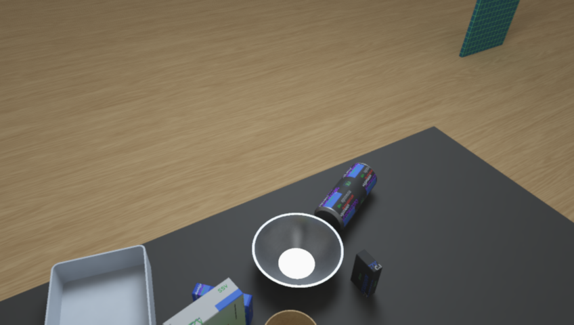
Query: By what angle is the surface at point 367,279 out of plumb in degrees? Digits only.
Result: 0
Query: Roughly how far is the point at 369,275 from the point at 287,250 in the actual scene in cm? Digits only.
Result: 14
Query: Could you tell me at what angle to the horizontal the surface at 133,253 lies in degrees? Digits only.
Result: 90
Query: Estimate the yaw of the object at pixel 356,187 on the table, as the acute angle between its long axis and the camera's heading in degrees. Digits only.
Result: 32
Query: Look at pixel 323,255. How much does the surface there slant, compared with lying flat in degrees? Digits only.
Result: 40
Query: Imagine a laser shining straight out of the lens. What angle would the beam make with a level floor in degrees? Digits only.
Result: 41
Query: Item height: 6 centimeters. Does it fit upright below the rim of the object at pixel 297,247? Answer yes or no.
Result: No.
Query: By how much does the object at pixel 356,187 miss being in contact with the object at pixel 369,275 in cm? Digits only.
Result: 7
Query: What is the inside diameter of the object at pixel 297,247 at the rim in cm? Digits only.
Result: 13
